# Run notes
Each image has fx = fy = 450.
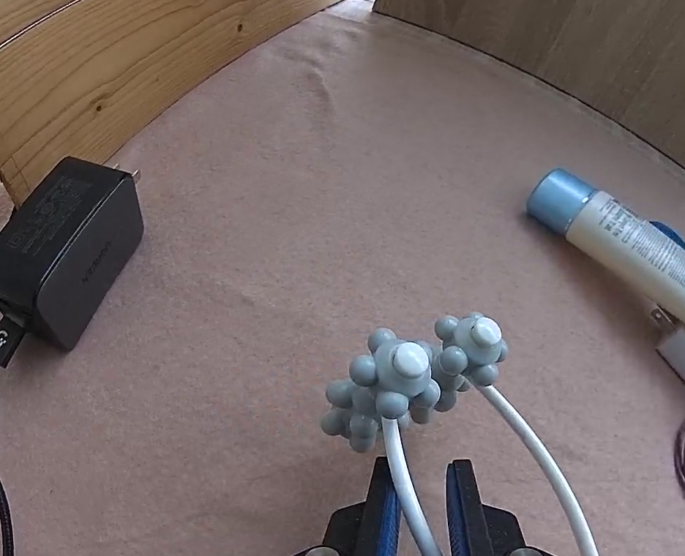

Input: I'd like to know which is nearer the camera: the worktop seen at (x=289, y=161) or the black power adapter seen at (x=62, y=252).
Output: the black power adapter
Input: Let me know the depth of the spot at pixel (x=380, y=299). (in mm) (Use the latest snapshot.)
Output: around 191 mm
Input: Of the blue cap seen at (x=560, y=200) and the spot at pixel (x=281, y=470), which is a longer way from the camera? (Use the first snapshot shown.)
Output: the blue cap seen at (x=560, y=200)
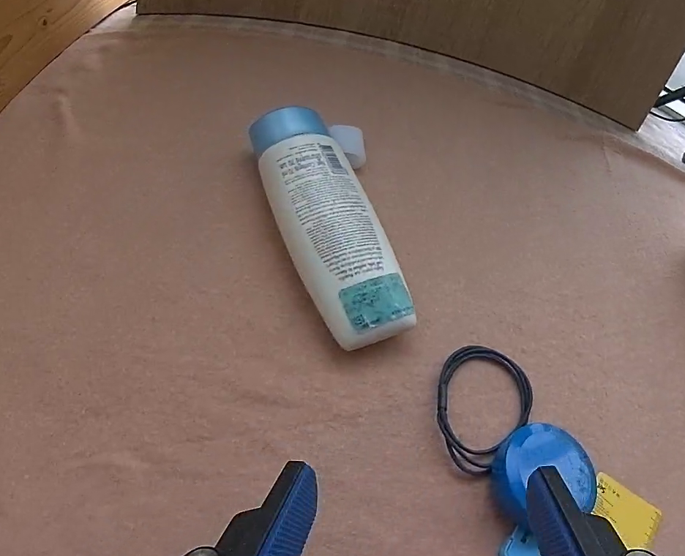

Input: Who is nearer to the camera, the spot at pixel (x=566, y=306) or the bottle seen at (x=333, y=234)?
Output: the bottle seen at (x=333, y=234)
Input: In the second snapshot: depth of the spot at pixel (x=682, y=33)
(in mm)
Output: around 316 mm
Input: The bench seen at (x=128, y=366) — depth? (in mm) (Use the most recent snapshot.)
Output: around 170 mm
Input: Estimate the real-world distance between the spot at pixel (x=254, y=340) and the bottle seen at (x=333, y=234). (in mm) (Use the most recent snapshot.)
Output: around 56 mm
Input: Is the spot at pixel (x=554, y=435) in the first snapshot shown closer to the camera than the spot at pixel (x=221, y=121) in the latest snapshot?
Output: yes
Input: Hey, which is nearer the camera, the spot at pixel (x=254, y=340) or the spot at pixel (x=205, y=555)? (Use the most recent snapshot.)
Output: the spot at pixel (x=205, y=555)
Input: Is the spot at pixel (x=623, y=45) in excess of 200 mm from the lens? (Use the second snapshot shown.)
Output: yes
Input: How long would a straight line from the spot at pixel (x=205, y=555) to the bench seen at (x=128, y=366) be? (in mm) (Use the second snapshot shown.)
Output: around 117 mm
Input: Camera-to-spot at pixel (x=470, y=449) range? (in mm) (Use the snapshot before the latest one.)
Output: around 157 mm
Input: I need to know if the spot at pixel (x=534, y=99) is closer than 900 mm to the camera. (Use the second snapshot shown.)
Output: yes
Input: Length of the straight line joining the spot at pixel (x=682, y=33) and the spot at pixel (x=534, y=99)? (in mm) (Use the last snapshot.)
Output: around 193 mm
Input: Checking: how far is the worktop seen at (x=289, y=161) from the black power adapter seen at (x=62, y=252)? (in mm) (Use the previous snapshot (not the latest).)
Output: around 129 mm
